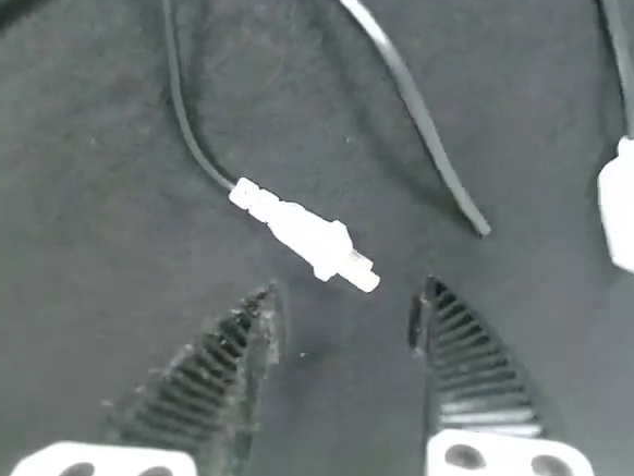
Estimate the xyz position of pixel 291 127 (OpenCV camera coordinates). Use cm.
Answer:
(-0.8, -3.4, 15.4)

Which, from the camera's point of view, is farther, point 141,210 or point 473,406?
point 141,210

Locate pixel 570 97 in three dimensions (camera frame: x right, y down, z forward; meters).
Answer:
(0.096, -0.054, 0.189)

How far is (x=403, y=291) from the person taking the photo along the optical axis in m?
0.191

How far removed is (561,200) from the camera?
0.205 metres

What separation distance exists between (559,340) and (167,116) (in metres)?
0.200

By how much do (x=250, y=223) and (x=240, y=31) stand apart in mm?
57

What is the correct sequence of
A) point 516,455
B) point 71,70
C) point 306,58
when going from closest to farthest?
point 516,455 → point 71,70 → point 306,58

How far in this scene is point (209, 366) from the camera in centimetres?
9.9

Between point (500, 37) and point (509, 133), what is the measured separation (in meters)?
0.034

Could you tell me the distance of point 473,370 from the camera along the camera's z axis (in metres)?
0.096

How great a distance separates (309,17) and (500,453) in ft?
0.402

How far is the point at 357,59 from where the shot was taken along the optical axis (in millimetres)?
154

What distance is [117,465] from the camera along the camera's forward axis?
7.4 cm

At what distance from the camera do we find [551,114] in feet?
0.618

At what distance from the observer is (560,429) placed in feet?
0.279

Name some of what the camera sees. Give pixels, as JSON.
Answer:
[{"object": "small white plug", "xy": [302, 239]}]

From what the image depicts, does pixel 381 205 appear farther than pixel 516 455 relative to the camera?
Yes
